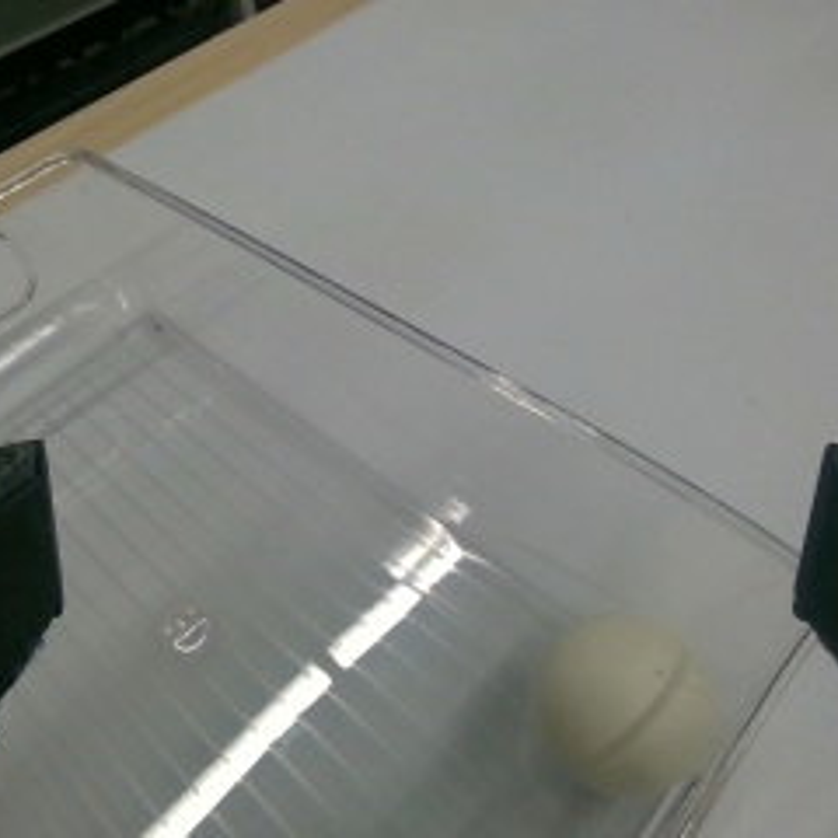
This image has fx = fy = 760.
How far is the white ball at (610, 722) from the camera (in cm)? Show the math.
Physical size ≈ 3.8 cm
Endpoints: (565, 768), (686, 647)
Size in pixels = √((686 - 565)² + (768 - 647)²) = 171 px
Distance from the camera = focal length · physical size / size in pixels = 760 · 3.8 / 171 = 16.9 cm
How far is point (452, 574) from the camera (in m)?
0.224
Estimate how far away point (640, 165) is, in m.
0.339
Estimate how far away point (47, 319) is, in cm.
31.8
